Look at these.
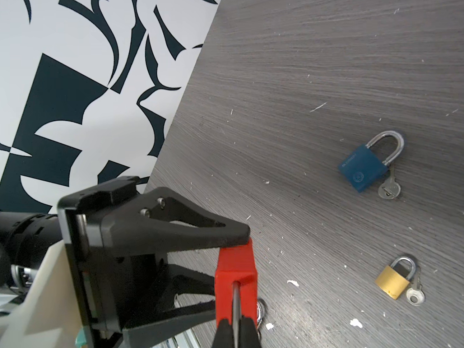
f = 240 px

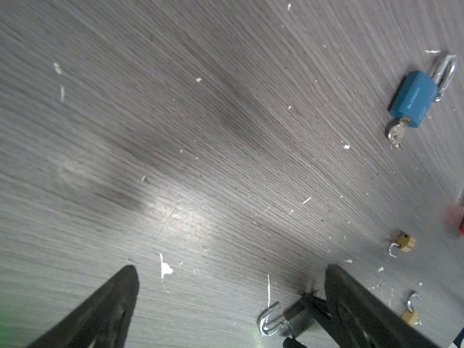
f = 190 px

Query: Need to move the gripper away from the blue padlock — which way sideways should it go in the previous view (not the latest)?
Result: Left
